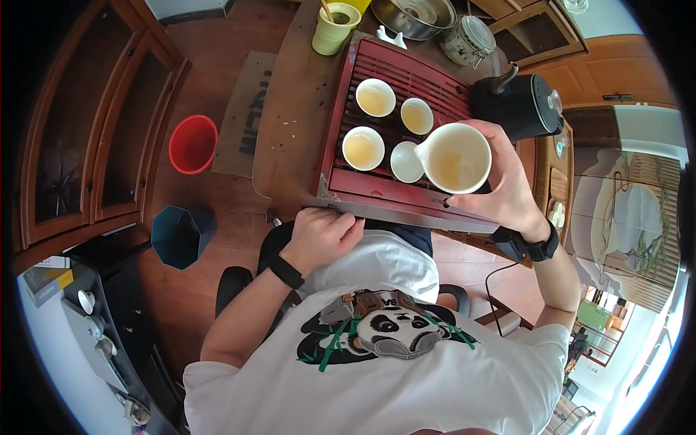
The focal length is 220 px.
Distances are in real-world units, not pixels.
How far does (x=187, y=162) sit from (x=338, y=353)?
0.892m

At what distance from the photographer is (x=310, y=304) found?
12.61 inches

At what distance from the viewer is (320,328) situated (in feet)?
0.836

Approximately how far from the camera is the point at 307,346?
0.215 metres

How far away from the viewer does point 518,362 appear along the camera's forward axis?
0.163 meters

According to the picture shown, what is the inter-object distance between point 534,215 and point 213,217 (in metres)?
1.084

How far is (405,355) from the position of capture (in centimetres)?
19.1

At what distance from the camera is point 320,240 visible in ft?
0.954

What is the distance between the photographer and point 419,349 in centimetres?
19.5

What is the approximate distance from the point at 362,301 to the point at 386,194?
157mm

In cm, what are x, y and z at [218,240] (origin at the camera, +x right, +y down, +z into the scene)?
(-62.0, 10.1, 88.0)

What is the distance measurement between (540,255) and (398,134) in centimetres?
26.6

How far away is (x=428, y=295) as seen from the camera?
429 millimetres

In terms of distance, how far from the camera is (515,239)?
0.249 metres

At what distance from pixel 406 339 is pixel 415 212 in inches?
7.86

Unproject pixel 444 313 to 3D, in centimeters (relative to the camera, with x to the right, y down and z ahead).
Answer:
(13.7, 14.4, 29.8)

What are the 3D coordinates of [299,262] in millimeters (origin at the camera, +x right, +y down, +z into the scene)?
(-79, 62, 308)

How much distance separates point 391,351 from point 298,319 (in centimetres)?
14.9
